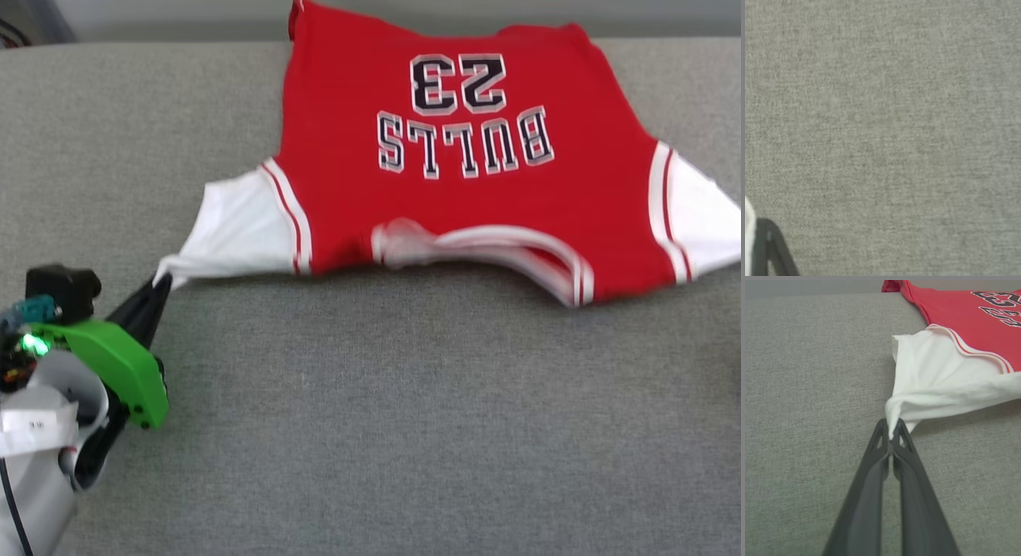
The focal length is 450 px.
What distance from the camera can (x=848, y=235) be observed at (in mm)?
152

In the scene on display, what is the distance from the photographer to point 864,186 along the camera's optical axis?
0.534 ft

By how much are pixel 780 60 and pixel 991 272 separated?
0.111m

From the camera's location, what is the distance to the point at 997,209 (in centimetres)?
16.8

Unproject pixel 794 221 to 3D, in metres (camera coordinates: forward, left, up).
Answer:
(0.151, 0.029, -0.028)

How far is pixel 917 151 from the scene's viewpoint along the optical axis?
6.88 inches

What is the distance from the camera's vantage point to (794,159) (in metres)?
0.163

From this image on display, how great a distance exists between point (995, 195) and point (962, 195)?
11 mm

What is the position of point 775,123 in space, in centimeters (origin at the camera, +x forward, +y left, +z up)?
(17.1, 3.9, 0.6)

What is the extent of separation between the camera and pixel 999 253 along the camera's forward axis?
0.524ft

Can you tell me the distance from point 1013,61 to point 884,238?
95 mm

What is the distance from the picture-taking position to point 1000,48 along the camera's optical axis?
210mm

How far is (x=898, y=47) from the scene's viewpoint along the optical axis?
0.202 meters

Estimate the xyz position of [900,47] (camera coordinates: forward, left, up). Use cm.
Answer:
(20.2, -0.6, 3.7)

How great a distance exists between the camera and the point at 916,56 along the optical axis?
0.200 metres
